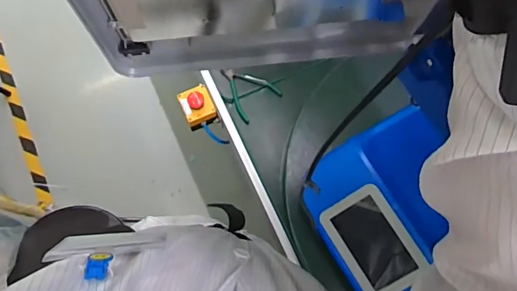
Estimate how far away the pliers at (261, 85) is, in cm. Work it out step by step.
Edge pixels: (220, 70), (282, 96)
Physical span across the view ≈ 15.7 cm
Span in pixels = √((282 − 220)² + (96 − 70)²) = 67 px
Focal length ≈ 430 px
Distance = focal length × physical span / span in pixels = 430 × 15.7 / 67 = 100.8 cm
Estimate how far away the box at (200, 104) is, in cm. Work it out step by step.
Edge pixels: (192, 87), (208, 123)
Physical span across the view ≈ 9.6 cm
Span in pixels = √((208 − 192)² + (123 − 87)²) = 39 px
Distance = focal length × physical span / span in pixels = 430 × 9.6 / 39 = 105.8 cm
